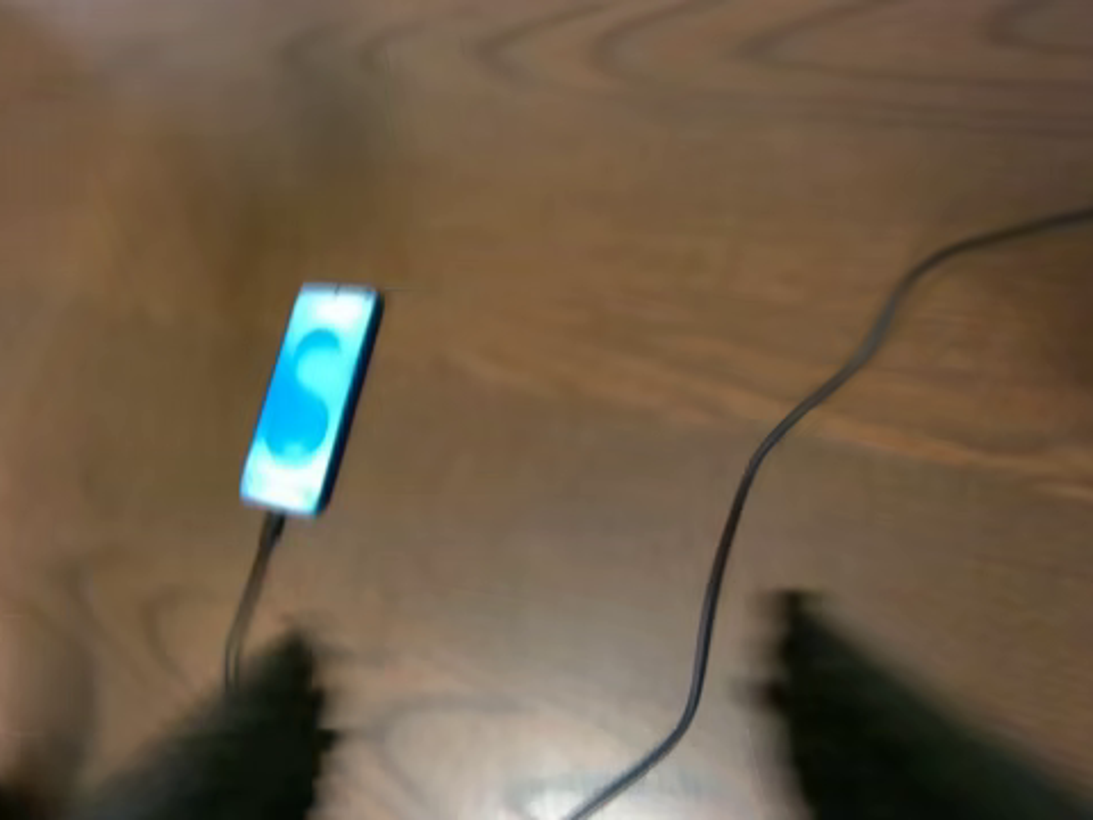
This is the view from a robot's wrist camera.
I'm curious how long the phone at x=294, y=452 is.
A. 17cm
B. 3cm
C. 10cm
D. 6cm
A
